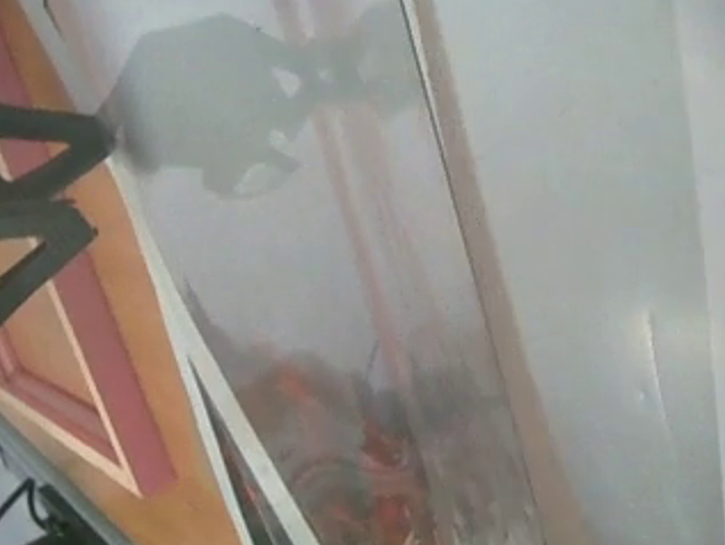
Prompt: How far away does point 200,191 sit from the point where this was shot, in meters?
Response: 0.322 m

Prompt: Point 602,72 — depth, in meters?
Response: 0.151 m

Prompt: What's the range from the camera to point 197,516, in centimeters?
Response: 51.0 cm

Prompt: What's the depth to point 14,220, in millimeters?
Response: 318 mm

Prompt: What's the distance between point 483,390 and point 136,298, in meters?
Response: 0.257 m

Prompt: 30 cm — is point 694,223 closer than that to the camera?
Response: yes

